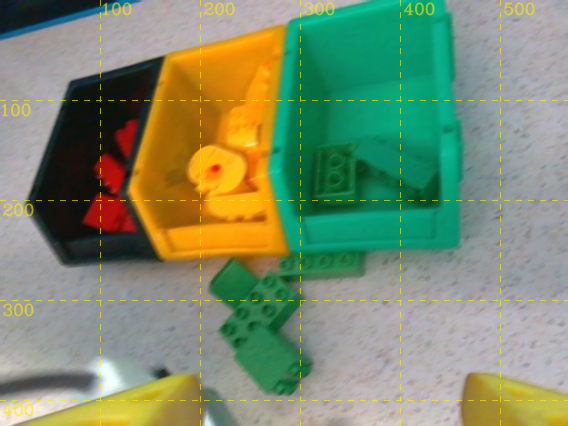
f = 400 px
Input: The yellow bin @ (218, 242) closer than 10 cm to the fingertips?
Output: No.
